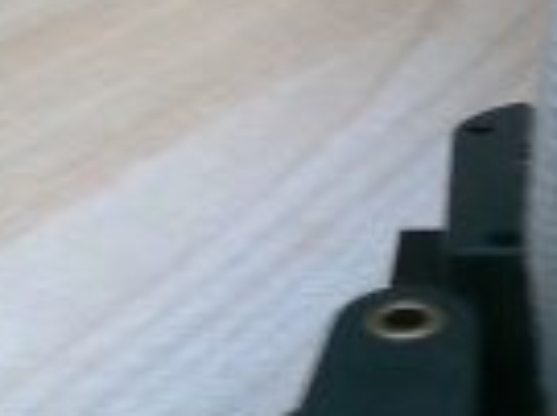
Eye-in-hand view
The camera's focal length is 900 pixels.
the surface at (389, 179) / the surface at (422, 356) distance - 9.2 cm
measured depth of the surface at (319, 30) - 18.2 cm
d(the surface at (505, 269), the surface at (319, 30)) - 11.1 cm
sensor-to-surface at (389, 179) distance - 16.2 cm
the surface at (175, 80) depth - 17.6 cm
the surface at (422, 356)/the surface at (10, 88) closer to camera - the surface at (422, 356)
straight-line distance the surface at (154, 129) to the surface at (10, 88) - 2.6 cm
